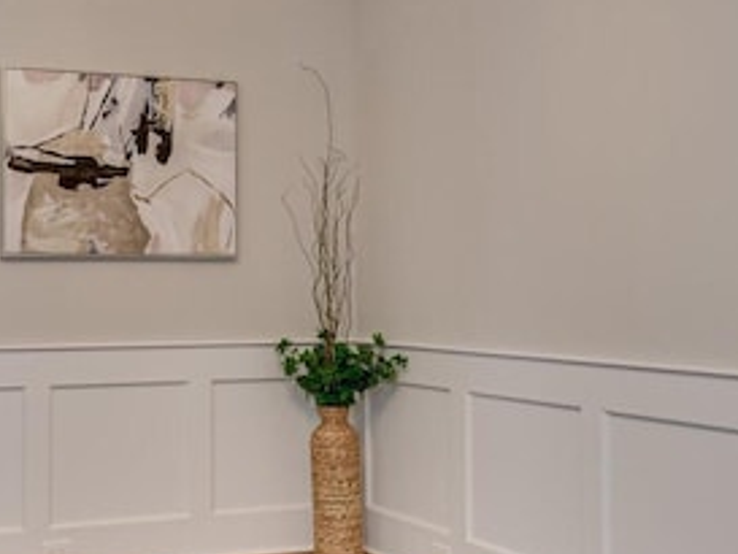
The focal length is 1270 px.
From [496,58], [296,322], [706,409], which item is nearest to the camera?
[706,409]

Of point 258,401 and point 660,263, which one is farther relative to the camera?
point 258,401

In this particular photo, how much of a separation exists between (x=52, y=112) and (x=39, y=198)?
34cm

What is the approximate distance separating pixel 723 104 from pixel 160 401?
2572mm

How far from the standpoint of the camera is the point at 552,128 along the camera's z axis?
13.9 feet

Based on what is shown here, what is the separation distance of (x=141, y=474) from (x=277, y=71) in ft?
5.76

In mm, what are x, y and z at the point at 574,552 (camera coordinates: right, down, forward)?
(652, 880, 4183)

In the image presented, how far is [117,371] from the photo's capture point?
501 cm

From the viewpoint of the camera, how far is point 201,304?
17.0 feet

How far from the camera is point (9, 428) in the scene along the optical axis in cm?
480

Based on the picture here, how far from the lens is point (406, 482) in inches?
201

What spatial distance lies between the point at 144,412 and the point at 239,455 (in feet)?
1.48

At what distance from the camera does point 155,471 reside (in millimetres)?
5092

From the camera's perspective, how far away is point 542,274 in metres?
4.31

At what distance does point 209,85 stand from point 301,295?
0.97 m

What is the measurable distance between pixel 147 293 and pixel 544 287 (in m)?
1.67

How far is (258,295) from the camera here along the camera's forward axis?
5315mm

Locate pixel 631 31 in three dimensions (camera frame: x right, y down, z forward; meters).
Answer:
(0.80, -0.75, 3.91)

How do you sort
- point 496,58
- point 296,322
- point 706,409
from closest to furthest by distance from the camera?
point 706,409 < point 496,58 < point 296,322

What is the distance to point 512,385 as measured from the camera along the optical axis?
14.6ft

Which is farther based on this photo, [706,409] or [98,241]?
[98,241]

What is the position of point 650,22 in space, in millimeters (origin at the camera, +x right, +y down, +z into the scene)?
(836, -760, 3835)

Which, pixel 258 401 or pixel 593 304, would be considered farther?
pixel 258 401
